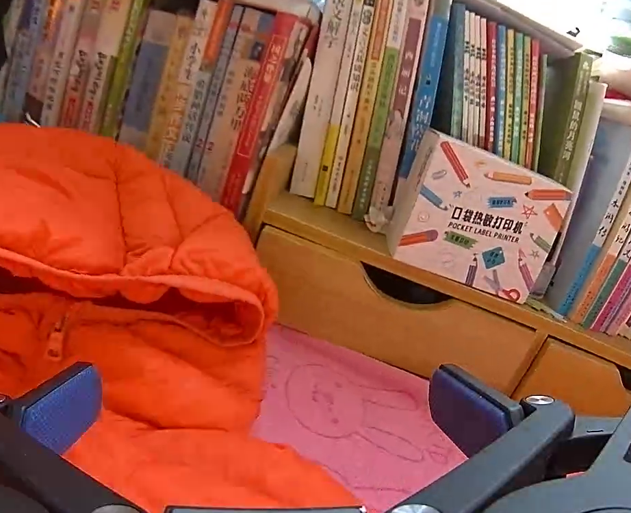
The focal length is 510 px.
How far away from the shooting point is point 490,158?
1.124 ft

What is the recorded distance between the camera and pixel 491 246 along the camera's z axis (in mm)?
363

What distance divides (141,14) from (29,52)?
0.345 feet

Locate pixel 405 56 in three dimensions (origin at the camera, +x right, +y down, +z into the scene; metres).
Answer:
(0.075, -0.160, 0.388)

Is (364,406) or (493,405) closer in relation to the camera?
(493,405)

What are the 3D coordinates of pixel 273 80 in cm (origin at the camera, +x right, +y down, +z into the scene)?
(-2.8, -12.3, 34.2)

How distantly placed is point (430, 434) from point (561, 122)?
0.276 metres

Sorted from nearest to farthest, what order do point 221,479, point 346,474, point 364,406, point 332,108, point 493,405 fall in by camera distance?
point 493,405 → point 221,479 → point 346,474 → point 364,406 → point 332,108

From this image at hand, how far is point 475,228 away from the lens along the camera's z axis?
35.9cm

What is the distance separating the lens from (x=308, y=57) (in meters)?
0.389

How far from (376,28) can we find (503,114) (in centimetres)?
12.7

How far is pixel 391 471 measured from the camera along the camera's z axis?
29.6 cm

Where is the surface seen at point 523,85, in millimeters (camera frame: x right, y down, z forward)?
(177, -141, 388)

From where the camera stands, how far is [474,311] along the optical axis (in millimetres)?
376

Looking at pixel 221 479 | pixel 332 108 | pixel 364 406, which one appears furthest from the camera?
pixel 332 108

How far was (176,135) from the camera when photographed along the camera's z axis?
400 millimetres

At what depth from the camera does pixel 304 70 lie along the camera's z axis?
0.382 meters

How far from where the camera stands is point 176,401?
21.9 cm

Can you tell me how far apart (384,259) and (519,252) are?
0.338 ft

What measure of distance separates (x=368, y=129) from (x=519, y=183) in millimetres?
132

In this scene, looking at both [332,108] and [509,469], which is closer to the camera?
[509,469]

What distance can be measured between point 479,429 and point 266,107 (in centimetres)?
29.1

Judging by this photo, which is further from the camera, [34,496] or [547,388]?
[547,388]
